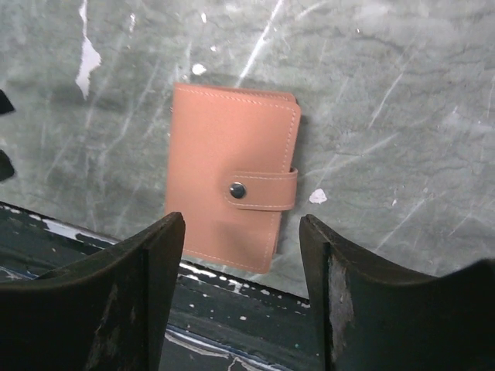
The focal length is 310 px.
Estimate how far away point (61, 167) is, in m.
0.234
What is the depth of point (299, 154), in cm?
18.2
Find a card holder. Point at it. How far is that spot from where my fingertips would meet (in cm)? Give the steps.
Where the fingertips would meet: pixel (246, 217), depth ≈ 14.9 cm
Card holder: pixel (233, 179), depth ≈ 17.2 cm
Forward = object depth - fingertip depth = 17.2 - 14.9 = 2.3 cm
Right of the fingertips ≈ -0.8 cm
Down from the fingertips ≈ -1.9 cm
Straight-line distance = sqrt(forward^2 + right^2 + down^2) = sqrt(2.3^2 + (-0.8)^2 + (-1.9)^2) = 3.1 cm
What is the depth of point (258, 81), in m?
0.177
